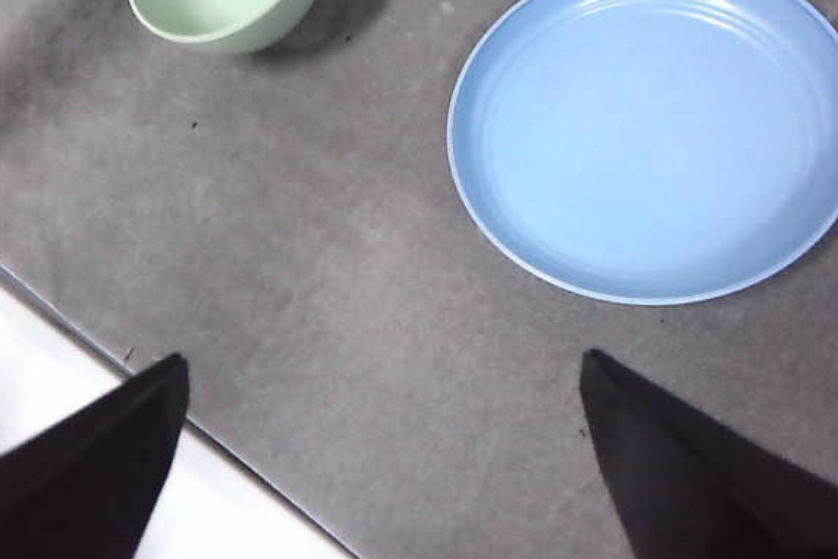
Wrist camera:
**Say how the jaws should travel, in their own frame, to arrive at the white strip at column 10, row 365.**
Left by 24.3 centimetres / down by 17.3 centimetres / forward by 25.9 centimetres.

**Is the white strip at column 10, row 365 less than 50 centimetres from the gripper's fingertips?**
Yep.

